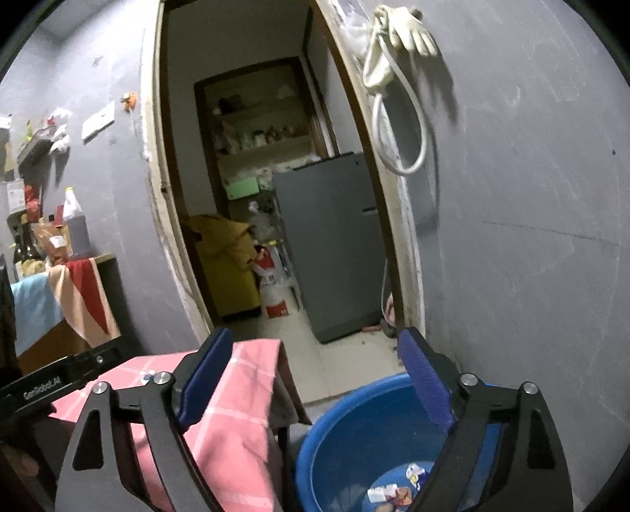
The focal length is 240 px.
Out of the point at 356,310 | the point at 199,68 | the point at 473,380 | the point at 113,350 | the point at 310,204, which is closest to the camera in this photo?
the point at 473,380

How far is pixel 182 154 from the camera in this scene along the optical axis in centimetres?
162.5

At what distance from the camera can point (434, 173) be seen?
0.638 metres

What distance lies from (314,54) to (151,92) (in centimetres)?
137.8

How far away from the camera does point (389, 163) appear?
0.562 meters

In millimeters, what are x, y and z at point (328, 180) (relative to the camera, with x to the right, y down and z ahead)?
(73, -358, 1024)

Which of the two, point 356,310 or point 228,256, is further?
point 228,256

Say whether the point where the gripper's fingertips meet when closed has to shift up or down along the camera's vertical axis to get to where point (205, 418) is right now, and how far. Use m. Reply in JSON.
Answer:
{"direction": "down", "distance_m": 0.132}

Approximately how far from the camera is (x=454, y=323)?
72.2 centimetres

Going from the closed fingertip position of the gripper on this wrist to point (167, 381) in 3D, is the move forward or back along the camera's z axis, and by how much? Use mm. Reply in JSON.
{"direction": "back", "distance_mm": 63}

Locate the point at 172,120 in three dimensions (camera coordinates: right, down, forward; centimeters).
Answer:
(-118.3, -120.3, 153.6)

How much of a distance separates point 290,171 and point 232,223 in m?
0.757

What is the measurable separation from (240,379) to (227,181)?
1795mm

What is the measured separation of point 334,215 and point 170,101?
183.0 cm

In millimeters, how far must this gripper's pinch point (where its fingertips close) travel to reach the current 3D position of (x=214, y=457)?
170

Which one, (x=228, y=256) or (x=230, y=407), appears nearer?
(x=230, y=407)

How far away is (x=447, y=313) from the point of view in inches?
29.81

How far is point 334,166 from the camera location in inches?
40.08

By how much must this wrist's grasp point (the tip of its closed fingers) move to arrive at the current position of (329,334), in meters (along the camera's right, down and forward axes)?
(0.085, 0.319, 1.036)

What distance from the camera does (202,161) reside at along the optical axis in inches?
66.02

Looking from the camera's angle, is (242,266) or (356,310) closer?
(356,310)

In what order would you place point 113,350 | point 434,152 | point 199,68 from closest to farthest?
point 113,350
point 434,152
point 199,68

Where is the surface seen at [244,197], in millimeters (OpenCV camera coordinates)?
(-510, -490, 1721)

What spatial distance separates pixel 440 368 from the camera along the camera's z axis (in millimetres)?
75

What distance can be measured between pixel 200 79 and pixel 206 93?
0.549ft

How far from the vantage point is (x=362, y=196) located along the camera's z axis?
1067 millimetres

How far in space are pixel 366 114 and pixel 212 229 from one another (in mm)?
1257
